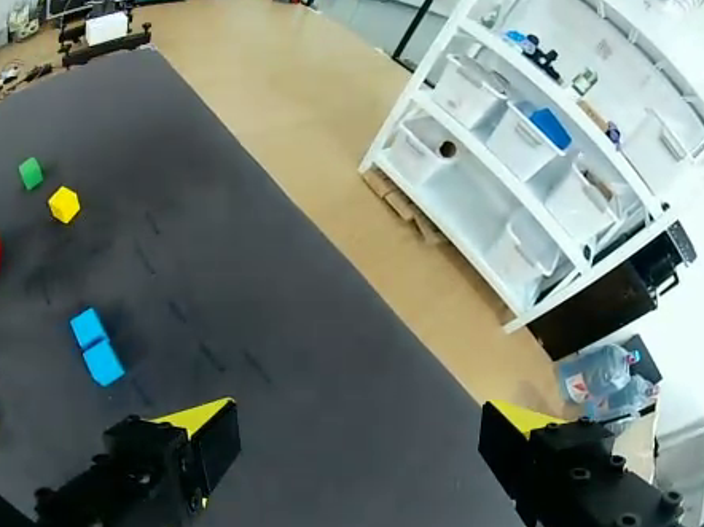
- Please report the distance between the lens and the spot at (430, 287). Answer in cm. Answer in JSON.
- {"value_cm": 147.3}
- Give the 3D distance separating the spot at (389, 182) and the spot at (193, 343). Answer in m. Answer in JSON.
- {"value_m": 1.499}
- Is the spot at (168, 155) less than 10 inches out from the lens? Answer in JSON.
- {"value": false}
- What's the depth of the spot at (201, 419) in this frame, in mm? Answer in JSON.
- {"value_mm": 89}
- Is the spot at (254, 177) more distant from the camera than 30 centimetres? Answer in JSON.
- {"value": true}
